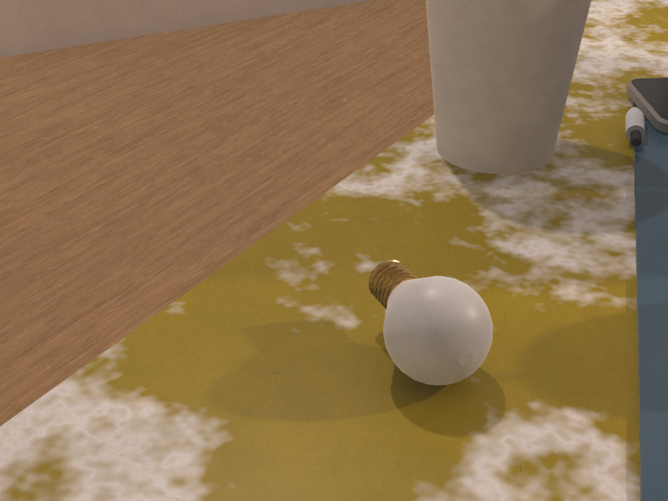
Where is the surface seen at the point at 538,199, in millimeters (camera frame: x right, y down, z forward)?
(98, -24, 481)

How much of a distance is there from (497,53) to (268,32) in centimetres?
310.2

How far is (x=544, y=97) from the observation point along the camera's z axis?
484 millimetres

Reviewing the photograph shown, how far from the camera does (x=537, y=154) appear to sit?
0.505m

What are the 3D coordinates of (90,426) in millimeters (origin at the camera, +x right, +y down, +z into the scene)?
(-82, 59, 336)

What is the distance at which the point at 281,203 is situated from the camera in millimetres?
2348

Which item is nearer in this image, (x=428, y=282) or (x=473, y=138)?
(x=428, y=282)

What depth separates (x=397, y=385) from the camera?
355 mm

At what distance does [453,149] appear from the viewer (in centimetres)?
51.0

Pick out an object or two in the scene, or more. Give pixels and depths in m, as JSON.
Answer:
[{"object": "plug", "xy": [635, 126], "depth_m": 0.528}]

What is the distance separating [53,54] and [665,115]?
3.003 m

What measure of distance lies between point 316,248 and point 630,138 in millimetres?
192

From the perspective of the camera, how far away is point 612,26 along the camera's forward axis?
71.9 centimetres

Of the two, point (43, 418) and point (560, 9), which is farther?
point (560, 9)

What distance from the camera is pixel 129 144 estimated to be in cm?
264.5

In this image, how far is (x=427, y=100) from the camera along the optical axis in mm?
2915

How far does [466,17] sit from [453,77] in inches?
1.29

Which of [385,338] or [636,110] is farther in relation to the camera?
[636,110]
